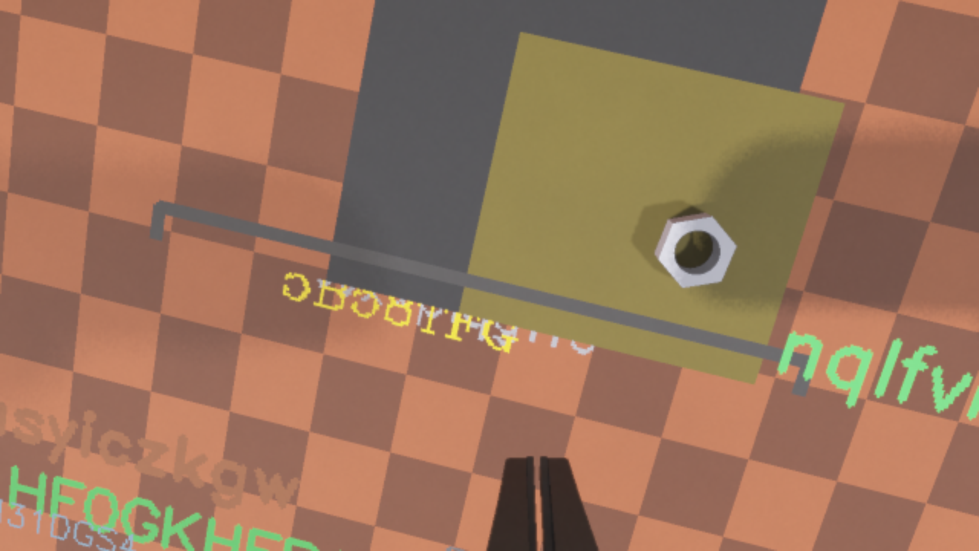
- Left or right of the gripper: the nut?
A. right
B. left
- A. right
- Is pixel (378, 389) within a radius of 5 cm around the gripper fingertips?
A. Yes
B. No
- B. No
- Forward gap along the approach axis between gripper tips and the nut?
A. 4.6 cm
B. 9.5 cm
C. 6.6 cm
- C. 6.6 cm
